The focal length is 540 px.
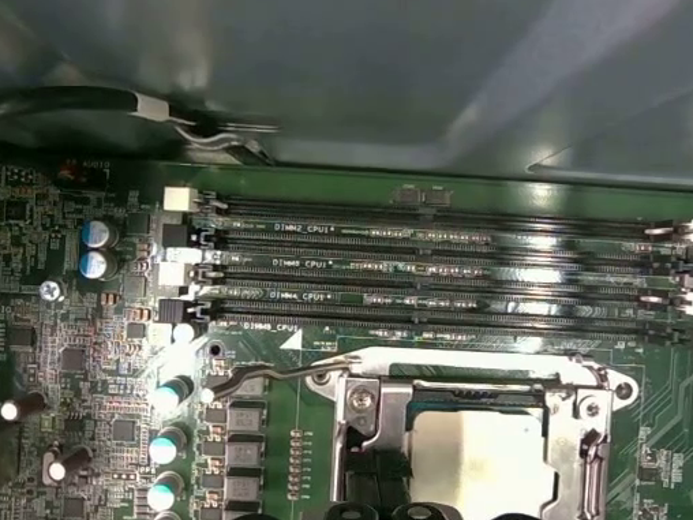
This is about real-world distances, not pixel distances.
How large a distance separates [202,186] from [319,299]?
1.95 inches

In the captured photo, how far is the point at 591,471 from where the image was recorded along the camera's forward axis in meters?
0.163

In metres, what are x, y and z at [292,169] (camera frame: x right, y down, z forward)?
(-0.016, -0.027, 0.165)

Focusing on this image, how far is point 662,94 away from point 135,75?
96 mm

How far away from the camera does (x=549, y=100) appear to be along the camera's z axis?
99 mm

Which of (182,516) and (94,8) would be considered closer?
(94,8)

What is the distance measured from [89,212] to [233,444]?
8.3 cm

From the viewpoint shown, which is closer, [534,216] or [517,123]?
[517,123]

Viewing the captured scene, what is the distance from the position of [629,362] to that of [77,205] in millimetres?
179

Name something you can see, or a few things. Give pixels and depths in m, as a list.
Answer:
- cpu (474, 457): 0.160 m

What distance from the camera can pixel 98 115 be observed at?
4.78 inches

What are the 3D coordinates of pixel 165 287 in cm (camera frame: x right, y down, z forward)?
(-5.3, 0.8, 15.9)

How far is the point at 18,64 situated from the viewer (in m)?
0.097

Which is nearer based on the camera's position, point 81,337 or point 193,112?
point 193,112

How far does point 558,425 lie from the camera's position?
0.162 meters

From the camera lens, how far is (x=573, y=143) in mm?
128

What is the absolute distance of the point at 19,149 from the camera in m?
0.138

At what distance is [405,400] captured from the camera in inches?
6.29
